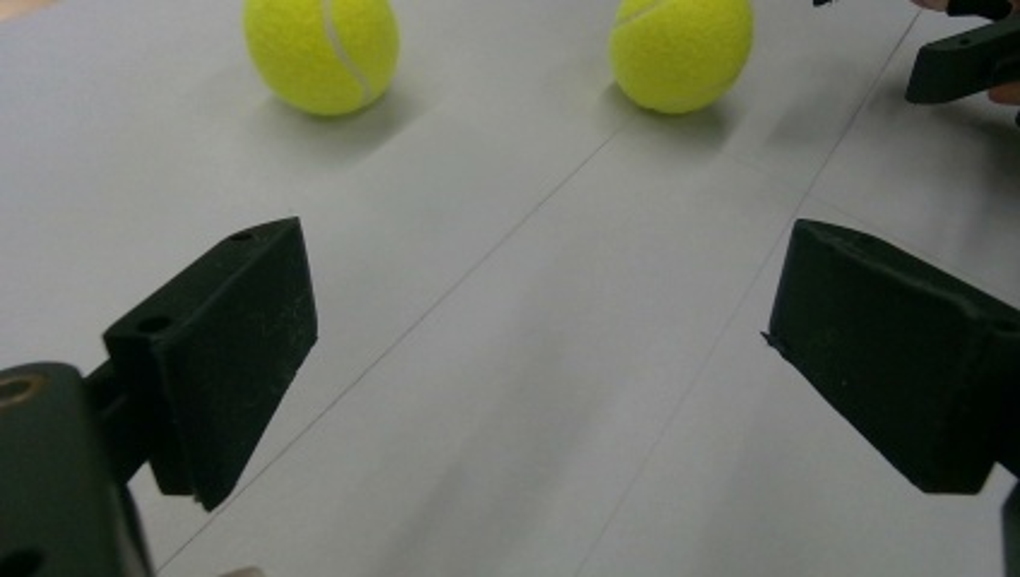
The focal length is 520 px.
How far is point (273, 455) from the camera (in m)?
0.16
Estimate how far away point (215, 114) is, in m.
0.25
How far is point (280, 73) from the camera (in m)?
0.22
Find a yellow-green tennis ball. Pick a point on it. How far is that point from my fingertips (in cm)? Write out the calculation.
Where the fingertips would meet: pixel (532, 266), depth ≈ 10.8 cm
Yellow-green tennis ball: pixel (323, 42), depth ≈ 20.9 cm
Ahead = object depth - fingertip depth = 20.9 - 10.8 = 10.1 cm
Right of the fingertips ≈ -8.0 cm
Down from the fingertips ≈ -9.5 cm
Distance = √(ahead² + right² + down²) = √(10.1² + (-8.0)² + (-9.5)²) = 16.0 cm
